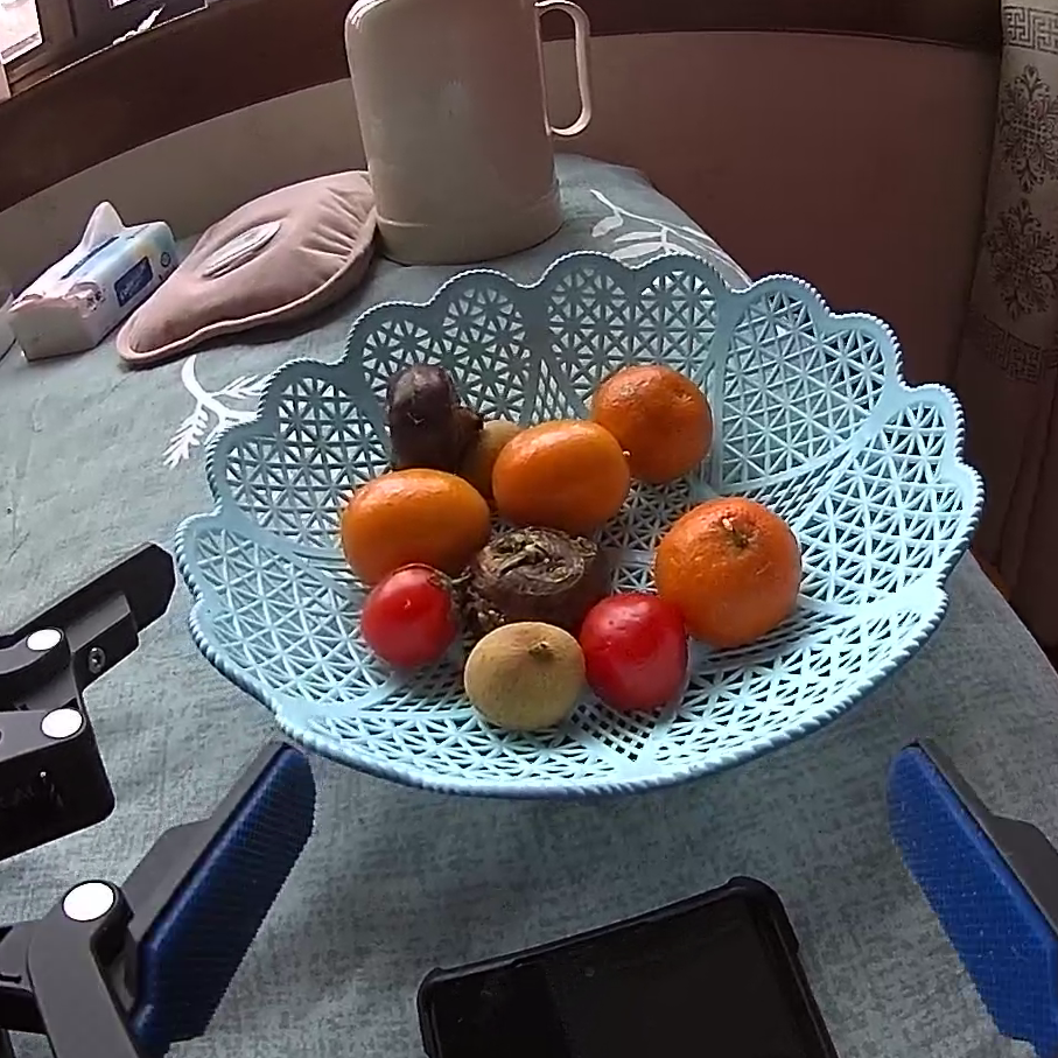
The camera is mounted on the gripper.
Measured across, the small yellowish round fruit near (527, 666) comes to 2.8 cm.
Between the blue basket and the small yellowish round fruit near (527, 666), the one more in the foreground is the small yellowish round fruit.
